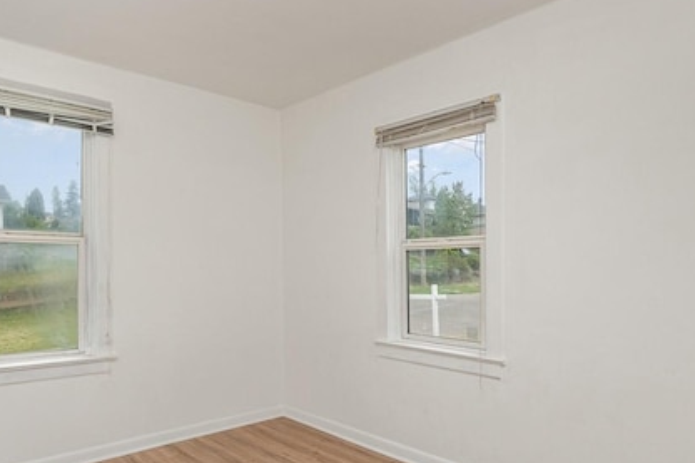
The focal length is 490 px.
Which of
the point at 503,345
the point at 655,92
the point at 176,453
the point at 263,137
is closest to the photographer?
the point at 655,92

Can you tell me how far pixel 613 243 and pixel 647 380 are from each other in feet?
2.05

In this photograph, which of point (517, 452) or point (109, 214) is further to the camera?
point (109, 214)

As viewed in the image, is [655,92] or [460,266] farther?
[460,266]

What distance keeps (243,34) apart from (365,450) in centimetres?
272

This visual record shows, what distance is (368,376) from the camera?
339 cm

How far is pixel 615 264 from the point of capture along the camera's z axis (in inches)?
91.1

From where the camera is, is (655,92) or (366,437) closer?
(655,92)

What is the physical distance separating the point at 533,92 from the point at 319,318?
2.14 metres

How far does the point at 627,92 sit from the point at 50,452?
369 cm

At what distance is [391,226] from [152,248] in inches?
65.8

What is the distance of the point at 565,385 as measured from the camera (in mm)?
2420

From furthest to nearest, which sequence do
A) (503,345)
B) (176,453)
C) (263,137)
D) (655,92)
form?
(263,137) → (176,453) → (503,345) → (655,92)

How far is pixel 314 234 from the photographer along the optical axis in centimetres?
388

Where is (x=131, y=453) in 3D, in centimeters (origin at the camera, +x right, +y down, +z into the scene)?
(-146, 150, 314)

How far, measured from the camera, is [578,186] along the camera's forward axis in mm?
2458

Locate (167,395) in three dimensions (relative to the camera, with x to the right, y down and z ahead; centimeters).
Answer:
(-129, 118, 339)

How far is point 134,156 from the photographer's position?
338 cm

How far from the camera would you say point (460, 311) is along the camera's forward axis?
3026 mm

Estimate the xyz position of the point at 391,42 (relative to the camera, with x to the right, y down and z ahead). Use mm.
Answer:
(254, -1091, 3021)

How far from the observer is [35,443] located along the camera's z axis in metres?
2.81

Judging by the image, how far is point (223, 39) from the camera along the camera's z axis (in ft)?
9.64

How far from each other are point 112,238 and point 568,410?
2896mm
